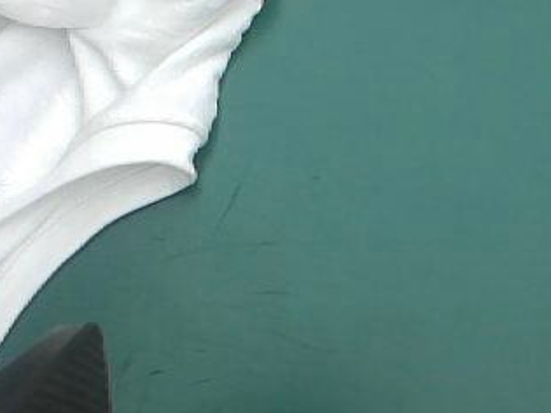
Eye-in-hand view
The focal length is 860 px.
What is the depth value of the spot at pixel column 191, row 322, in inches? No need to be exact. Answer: 15
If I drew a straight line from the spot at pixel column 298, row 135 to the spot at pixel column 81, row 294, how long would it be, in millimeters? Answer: 117
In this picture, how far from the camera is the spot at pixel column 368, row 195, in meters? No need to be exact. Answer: 0.39
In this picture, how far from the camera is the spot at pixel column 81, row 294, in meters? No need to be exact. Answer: 0.38
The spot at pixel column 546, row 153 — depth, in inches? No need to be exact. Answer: 16
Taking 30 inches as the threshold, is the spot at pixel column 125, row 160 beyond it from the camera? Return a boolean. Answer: false
